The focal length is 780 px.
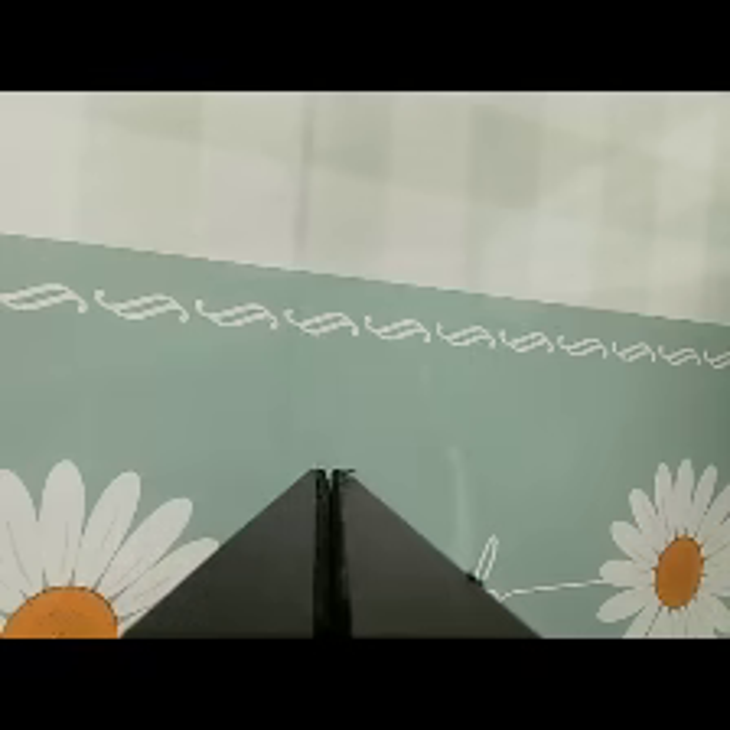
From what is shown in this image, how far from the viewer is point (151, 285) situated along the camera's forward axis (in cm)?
26.6

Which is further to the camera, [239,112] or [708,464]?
[708,464]

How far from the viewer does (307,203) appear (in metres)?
0.29

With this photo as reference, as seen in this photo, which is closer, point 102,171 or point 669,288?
point 102,171

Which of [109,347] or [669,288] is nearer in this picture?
[109,347]

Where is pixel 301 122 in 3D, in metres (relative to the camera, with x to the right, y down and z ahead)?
(-0.014, -0.094, 0.288)

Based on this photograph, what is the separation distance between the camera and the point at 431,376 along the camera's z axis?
1.068 feet

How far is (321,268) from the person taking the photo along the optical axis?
0.974 feet

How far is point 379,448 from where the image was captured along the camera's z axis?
12.39 inches

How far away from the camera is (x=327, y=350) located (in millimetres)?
300

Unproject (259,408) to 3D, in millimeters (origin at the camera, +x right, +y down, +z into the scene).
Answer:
(-30, 12, 288)

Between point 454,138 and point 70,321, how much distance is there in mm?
171

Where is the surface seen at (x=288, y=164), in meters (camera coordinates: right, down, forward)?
(-0.019, -0.078, 0.287)

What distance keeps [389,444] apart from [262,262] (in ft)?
0.30

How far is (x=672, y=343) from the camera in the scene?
1.309 ft

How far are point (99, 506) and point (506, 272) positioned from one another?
0.638ft

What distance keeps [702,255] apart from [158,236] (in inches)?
11.22

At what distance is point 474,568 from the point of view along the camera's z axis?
0.34m

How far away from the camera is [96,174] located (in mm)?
254

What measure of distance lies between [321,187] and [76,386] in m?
0.12

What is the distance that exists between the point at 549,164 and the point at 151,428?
20.9 centimetres
